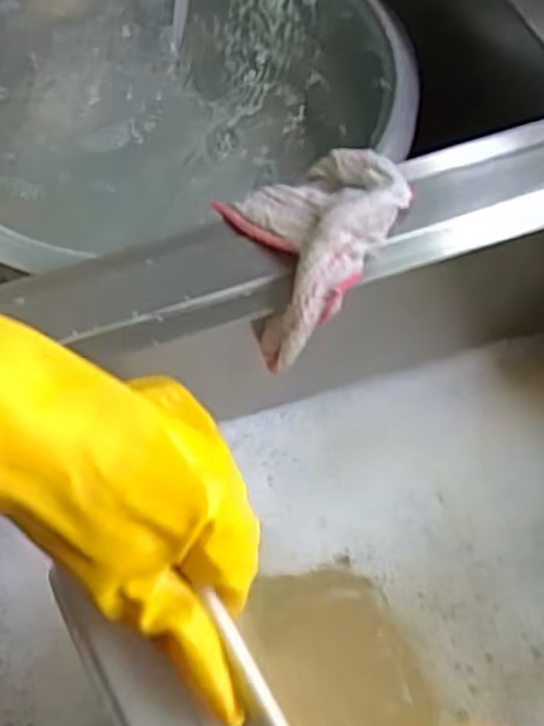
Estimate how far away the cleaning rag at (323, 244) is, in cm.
50.1
